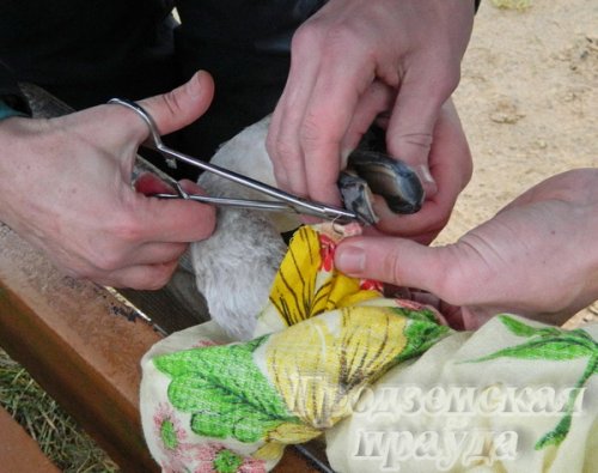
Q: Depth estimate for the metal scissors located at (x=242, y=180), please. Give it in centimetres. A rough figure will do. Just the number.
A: 70
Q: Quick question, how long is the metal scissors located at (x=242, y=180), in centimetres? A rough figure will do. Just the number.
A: 15
